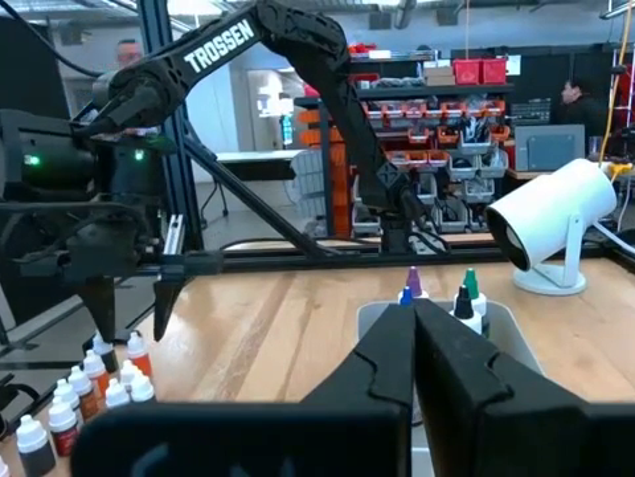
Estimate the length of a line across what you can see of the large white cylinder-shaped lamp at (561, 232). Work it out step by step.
True size ≈ 15.6 cm
Edges: (509, 258), (614, 208)
Apparent size = √((614 - 509)² + (258 - 208)²) = 116 px
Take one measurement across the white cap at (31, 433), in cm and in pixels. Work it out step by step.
True size ≈ 2.4 cm
Edges: (31, 418), (31, 451)
Apparent size = 451 - 418 = 33 px
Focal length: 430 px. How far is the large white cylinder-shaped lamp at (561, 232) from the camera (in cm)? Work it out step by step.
Depth = focal length × true size / apparent size = 430 × 15.6 / 116 = 57.8 cm
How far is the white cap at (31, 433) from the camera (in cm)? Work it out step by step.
Depth = focal length × true size / apparent size = 430 × 2.4 / 33 = 31.3 cm
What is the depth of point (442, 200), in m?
2.39
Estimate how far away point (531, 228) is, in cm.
57.0
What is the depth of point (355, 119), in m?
0.63
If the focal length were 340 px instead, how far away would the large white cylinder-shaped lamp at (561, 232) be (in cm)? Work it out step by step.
Depth = focal length × true size / apparent size = 340 × 15.6 / 116 = 45.7 cm
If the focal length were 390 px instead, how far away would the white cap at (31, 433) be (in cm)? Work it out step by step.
Depth = focal length × true size / apparent size = 390 × 2.4 / 33 = 28.4 cm
